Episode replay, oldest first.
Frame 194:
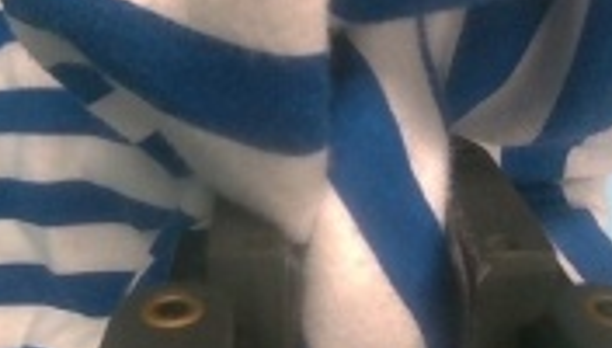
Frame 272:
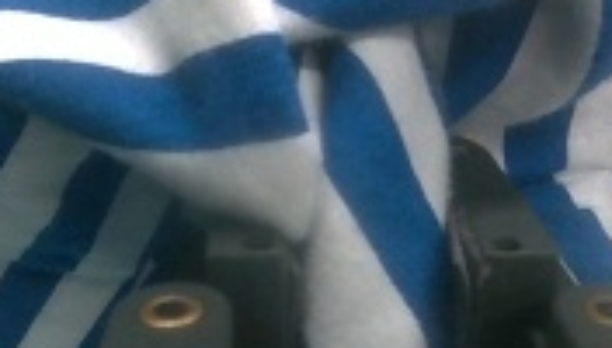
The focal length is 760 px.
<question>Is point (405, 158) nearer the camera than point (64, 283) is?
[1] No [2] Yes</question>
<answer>2</answer>
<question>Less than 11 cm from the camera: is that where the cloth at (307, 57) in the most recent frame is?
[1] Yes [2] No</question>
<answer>1</answer>
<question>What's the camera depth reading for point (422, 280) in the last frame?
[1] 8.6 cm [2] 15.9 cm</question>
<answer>1</answer>
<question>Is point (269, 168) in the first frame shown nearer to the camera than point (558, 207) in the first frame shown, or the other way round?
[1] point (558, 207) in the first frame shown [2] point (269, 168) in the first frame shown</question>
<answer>2</answer>
